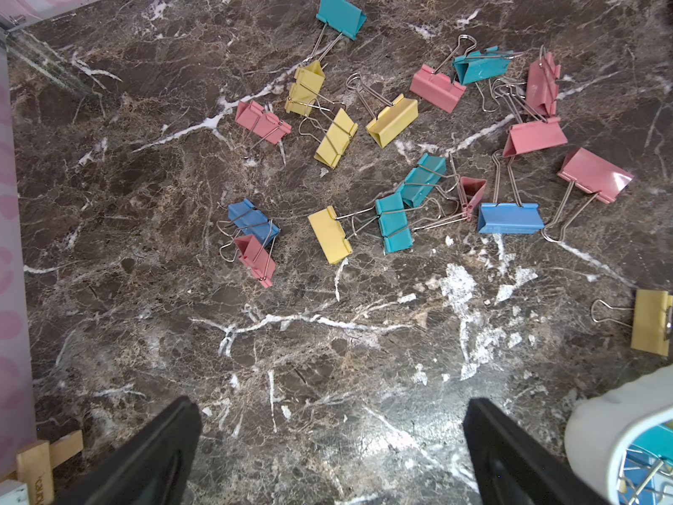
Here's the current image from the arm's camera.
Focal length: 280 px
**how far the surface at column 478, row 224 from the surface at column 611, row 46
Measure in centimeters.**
22 centimeters

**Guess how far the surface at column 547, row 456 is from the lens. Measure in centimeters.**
7 centimeters

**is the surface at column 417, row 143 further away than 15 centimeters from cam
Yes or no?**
yes

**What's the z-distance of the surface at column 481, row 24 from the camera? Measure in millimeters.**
307 millimeters

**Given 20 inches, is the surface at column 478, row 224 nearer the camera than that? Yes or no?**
yes

